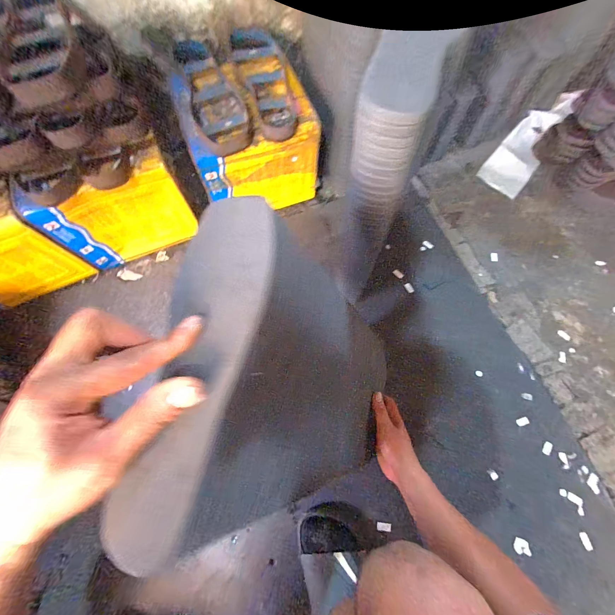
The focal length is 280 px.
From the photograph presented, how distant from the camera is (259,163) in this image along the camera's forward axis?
0.583 m

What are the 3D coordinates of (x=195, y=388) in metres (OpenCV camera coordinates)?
(-0.069, 0.050, 0.172)

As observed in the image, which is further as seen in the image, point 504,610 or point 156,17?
point 156,17

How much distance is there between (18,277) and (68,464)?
26.33 inches

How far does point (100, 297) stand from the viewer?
71.7 centimetres

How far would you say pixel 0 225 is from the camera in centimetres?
47.8

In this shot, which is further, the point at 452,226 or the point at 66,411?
the point at 452,226

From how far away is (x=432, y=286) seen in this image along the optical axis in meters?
0.685

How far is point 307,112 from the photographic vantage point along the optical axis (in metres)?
0.558

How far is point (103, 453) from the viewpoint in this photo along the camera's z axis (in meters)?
0.154

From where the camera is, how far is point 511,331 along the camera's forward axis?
0.641 metres

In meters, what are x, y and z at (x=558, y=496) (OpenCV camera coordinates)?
(0.465, 0.351, 0.518)

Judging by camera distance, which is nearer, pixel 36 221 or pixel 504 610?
pixel 504 610

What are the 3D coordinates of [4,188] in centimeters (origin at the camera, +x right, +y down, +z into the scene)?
(-50.0, -19.7, 46.2)

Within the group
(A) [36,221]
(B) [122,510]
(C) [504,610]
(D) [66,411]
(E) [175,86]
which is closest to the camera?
(D) [66,411]

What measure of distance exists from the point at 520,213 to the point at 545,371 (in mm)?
430

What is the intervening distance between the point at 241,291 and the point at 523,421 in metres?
0.647

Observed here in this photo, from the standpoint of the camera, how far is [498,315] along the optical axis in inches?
26.13

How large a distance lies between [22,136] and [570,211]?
117.9cm

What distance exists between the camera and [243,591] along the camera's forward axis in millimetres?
480

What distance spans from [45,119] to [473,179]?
95.9cm

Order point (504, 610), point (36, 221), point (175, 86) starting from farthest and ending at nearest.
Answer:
point (175, 86)
point (36, 221)
point (504, 610)

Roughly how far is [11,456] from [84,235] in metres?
0.568
